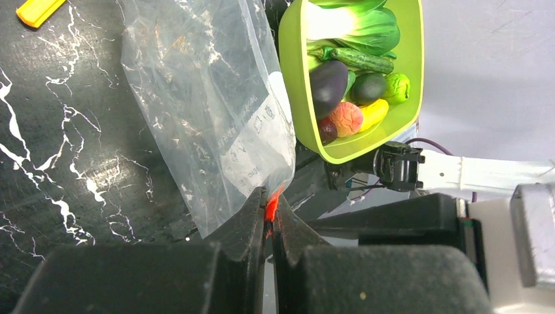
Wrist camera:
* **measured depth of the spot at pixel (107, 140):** 31.5 centimeters.
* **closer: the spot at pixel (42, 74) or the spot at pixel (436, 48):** The spot at pixel (42, 74).
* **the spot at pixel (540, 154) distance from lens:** 61.2 centimeters.
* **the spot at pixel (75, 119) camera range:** 29.4 centimeters.
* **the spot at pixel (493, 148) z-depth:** 67.4 centimeters.
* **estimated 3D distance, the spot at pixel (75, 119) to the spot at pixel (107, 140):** 3.7 centimeters.
